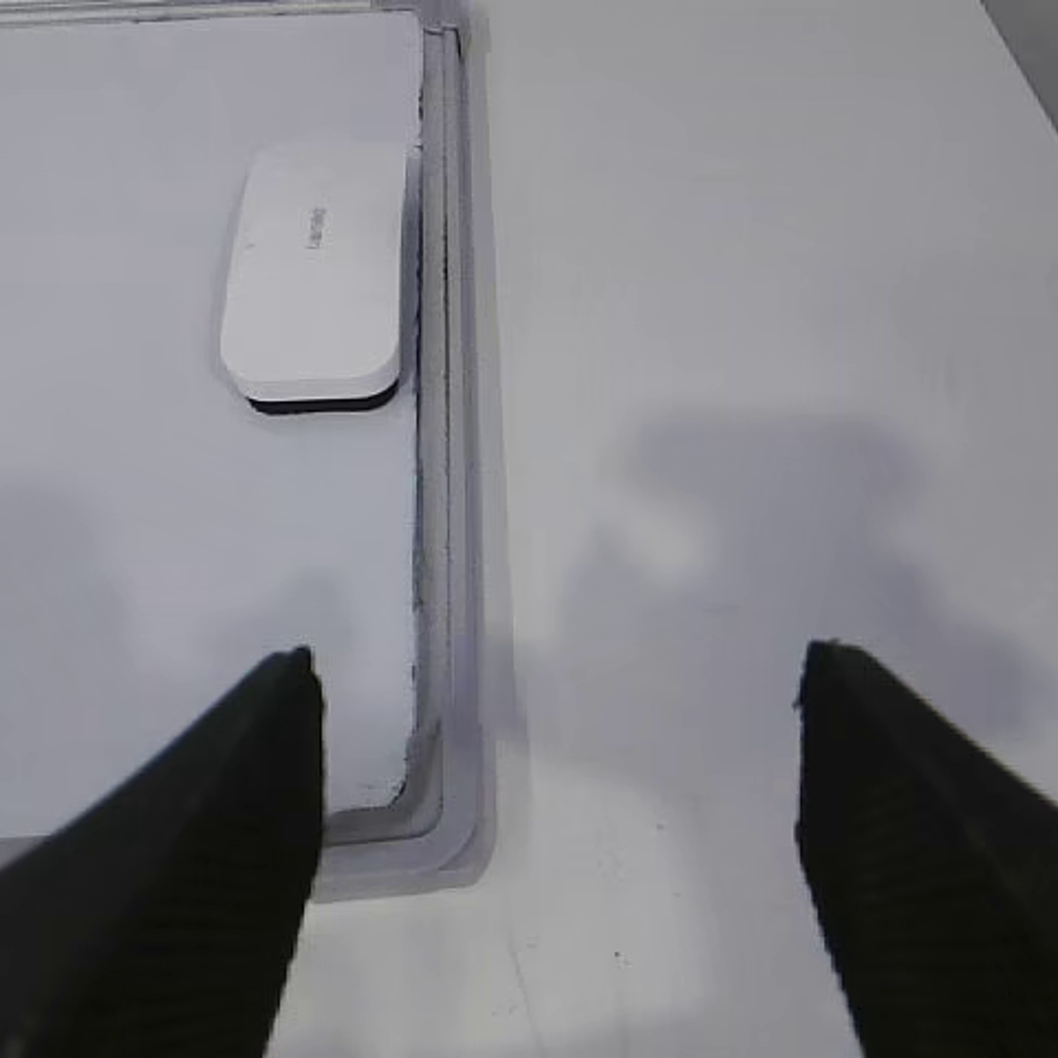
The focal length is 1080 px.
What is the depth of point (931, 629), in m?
0.342
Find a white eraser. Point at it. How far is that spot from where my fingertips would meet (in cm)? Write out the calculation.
Where the fingertips would meet: pixel (556, 715), depth ≈ 12.1 cm
White eraser: pixel (309, 336), depth ≈ 36.9 cm
Ahead = object depth − fingertip depth = 36.9 − 12.1 = 24.8 cm
Right of the fingertips ≈ -8.7 cm
Down from the fingertips ≈ -7.7 cm
Straight-line distance = √(ahead² + right² + down²) = √(24.8² + (-8.7)² + (-7.7)²) = 27.4 cm
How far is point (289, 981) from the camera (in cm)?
28.0
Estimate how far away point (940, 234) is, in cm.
44.9
